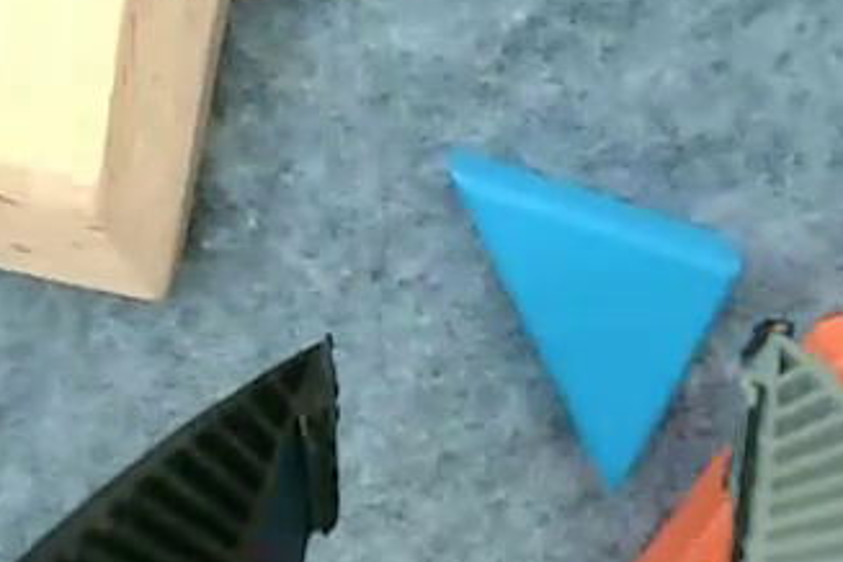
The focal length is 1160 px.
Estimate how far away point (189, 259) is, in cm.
14.1
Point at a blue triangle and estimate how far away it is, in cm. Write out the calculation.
Position in the image: (617, 284)
Opposite edges: (523, 324), (710, 230)
Size in the image = sqrt((710 - 523)^2 + (324 - 230)^2) = 209 px
True size ≈ 2.3 cm
Distance from the camera = focal length * true size / size in the image = 1160 * 2.3 / 209 = 12.8 cm
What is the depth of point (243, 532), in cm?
10.0
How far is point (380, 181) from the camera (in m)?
0.136
